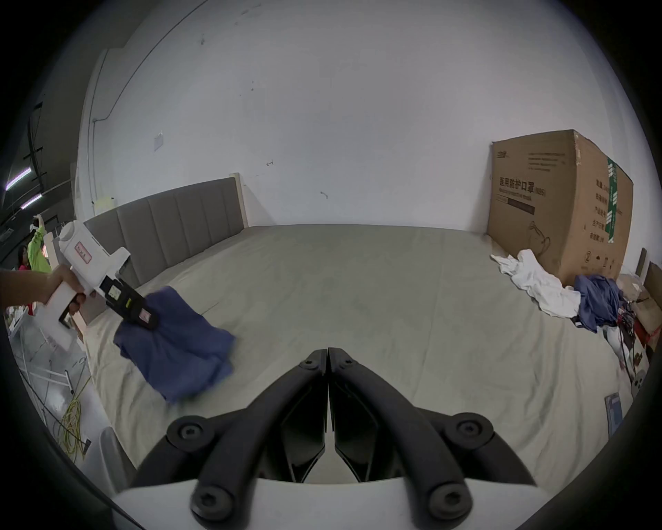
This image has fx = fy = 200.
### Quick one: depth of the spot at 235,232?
117 cm or so.

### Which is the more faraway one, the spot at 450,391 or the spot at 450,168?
Probably the spot at 450,168.

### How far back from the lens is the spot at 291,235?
The camera is 94 cm from the spot at 291,235.

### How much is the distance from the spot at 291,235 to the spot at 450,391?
I'd say 88 cm.

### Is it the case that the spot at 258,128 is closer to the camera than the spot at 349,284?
no

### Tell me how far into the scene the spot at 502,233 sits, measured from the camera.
Around 68 cm.

